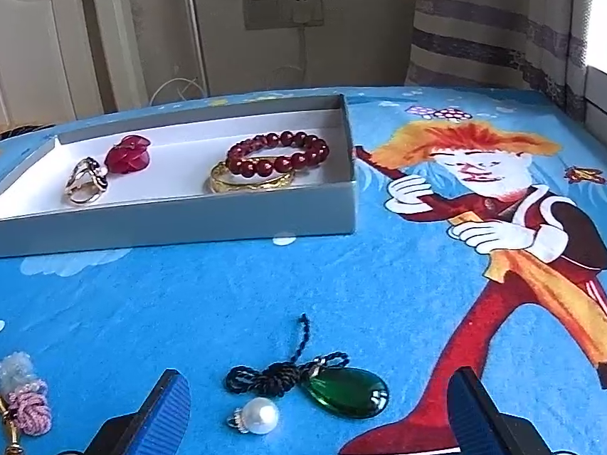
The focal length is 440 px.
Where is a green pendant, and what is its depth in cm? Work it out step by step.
Location: (346, 392)
Edges: (300, 382), (387, 399)
Apparent span = sqrt((387 - 300)**2 + (399 - 382)**2) = 89 px
True span ~ 3.4 cm
Depth = focal length * true span / apparent span = 440 * 3.4 / 89 = 16.8 cm
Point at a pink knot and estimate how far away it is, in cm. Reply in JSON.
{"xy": [26, 401], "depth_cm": 15.2}
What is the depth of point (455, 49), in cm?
59.3
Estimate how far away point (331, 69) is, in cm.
93.3
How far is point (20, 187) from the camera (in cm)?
32.2
